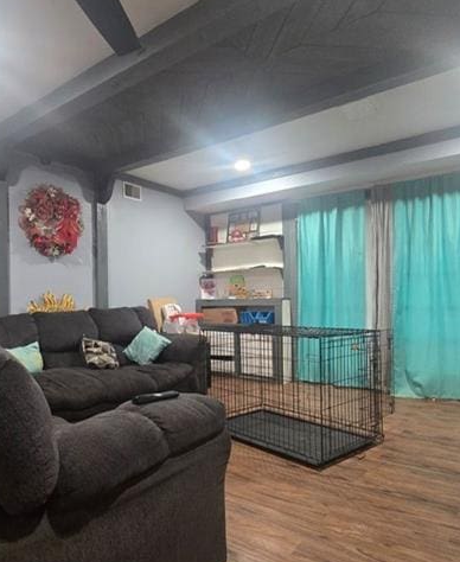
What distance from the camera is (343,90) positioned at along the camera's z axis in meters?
2.46

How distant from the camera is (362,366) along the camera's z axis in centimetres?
375

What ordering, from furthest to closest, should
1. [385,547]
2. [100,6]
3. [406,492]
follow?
[406,492]
[385,547]
[100,6]

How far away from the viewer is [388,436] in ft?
9.98

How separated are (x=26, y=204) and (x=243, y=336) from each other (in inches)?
107

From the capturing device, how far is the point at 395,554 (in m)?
1.71

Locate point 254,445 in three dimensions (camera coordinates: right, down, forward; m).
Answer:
(0.14, 1.11, 2.79)

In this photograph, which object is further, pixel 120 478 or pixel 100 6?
pixel 100 6

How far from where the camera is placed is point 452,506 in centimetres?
210

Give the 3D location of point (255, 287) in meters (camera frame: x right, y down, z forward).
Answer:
(0.31, 0.06, 5.34)

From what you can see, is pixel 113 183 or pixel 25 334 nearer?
pixel 25 334

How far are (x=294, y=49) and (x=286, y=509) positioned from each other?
2379mm

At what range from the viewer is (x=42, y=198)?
345cm

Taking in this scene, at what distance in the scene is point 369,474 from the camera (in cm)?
240

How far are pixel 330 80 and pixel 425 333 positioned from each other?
2.70 meters

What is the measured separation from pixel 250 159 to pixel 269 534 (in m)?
3.34

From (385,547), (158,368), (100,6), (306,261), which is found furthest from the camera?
(306,261)

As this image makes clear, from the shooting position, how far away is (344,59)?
2.24m

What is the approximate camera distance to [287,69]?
2.32m

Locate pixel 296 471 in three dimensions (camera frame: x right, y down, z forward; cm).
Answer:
(37, 109, 241)

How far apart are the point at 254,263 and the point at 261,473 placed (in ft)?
10.7

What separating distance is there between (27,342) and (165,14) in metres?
2.52

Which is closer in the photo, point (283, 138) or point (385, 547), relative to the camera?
point (385, 547)
